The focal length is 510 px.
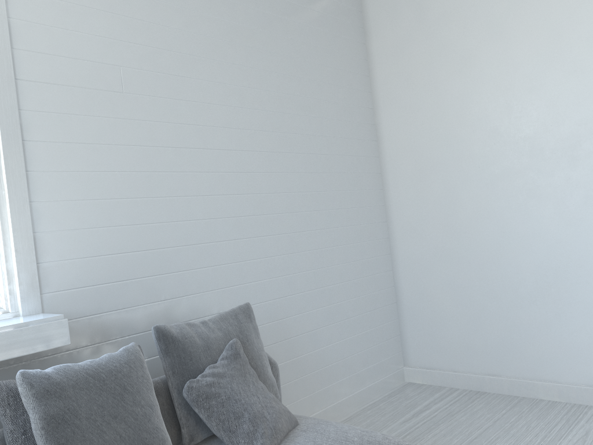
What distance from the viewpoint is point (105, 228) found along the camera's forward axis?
2717 millimetres

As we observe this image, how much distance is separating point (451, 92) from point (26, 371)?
3586 millimetres

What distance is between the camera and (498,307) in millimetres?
4040

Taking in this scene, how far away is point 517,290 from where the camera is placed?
3.93 m

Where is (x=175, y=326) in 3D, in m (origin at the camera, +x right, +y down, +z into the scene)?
(-0.60, 0.47, 2.55)

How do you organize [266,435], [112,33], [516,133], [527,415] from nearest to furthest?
[266,435] → [112,33] → [527,415] → [516,133]

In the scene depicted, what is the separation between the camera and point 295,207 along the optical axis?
150 inches

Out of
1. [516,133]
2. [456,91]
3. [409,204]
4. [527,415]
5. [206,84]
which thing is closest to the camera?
[206,84]

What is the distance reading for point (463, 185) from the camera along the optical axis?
4.16 meters

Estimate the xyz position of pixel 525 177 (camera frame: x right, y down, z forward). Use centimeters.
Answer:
(171, -41, 382)

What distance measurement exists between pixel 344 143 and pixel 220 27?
141 centimetres

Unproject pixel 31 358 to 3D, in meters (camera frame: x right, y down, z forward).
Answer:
(-1.24, 0.59, 2.40)

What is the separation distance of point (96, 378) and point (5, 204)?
3.19ft

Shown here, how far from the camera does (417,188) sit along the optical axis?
4.44 metres

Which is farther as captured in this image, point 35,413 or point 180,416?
point 180,416

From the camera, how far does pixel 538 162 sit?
3.75 metres

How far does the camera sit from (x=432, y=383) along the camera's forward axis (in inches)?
176

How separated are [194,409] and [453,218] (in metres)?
2.76

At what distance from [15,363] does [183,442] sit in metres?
0.85

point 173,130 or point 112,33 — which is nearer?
point 112,33

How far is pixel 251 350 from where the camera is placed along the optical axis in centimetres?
270

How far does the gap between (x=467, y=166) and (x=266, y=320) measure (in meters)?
2.04

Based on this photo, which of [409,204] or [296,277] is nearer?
[296,277]
